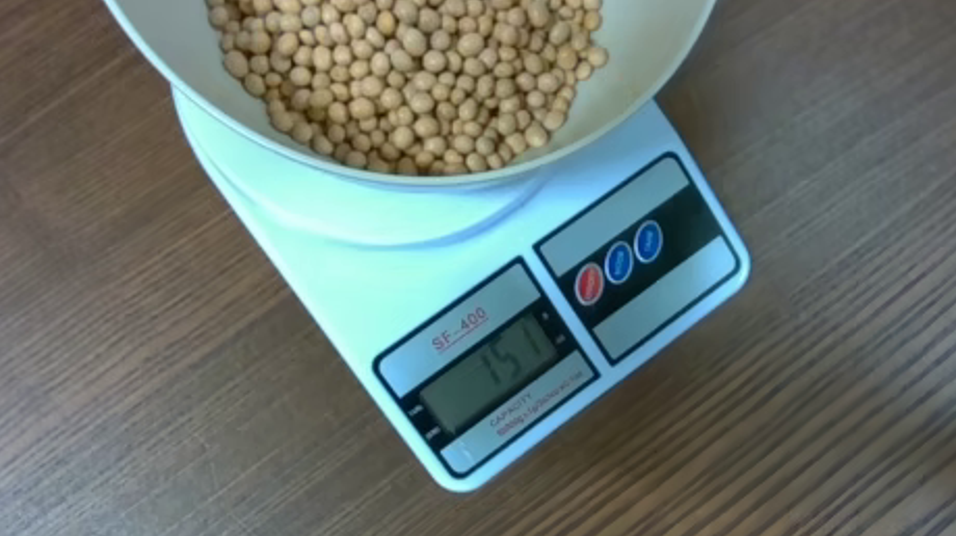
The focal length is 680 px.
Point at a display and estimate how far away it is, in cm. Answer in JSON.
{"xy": [512, 356], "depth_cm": 25.3}
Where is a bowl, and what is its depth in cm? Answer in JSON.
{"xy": [655, 11], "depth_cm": 21.0}
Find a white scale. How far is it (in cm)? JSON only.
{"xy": [493, 320], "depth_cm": 25.0}
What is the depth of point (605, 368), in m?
0.261
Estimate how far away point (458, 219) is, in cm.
23.0
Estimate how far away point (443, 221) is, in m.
0.229
